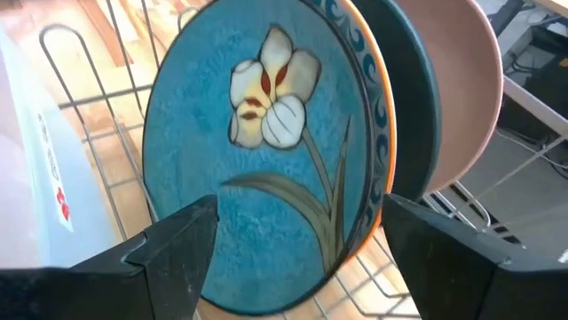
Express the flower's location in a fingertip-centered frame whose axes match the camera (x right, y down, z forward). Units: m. (-0.017, -0.068, 0.077)
